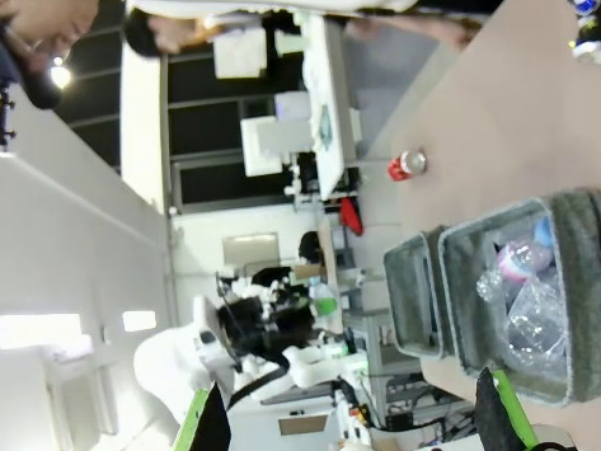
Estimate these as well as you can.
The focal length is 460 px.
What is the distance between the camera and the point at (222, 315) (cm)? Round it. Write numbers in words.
Seventy-one centimetres
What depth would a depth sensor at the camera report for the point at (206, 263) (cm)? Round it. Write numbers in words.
Five hundred eighty-three centimetres
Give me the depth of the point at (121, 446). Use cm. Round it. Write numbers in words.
Three hundred thirty-one centimetres
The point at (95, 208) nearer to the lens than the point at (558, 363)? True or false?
False
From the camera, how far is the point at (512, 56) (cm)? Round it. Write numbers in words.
Fifty-five centimetres
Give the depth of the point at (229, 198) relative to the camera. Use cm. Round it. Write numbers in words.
Five hundred ninety-two centimetres
